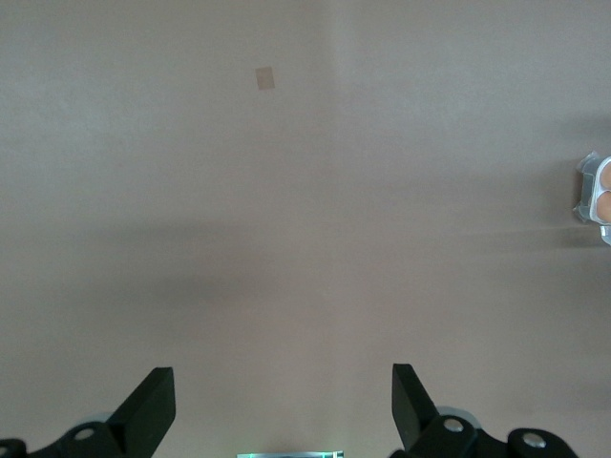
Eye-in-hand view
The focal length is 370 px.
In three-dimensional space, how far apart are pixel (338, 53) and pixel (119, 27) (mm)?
307 mm
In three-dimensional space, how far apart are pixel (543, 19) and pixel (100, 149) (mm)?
662 mm
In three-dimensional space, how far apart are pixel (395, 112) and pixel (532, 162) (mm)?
224 mm
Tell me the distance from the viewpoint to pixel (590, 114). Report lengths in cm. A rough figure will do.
54 cm
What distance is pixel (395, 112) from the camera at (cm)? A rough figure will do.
54 cm
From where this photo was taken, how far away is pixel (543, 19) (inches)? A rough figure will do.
20 in
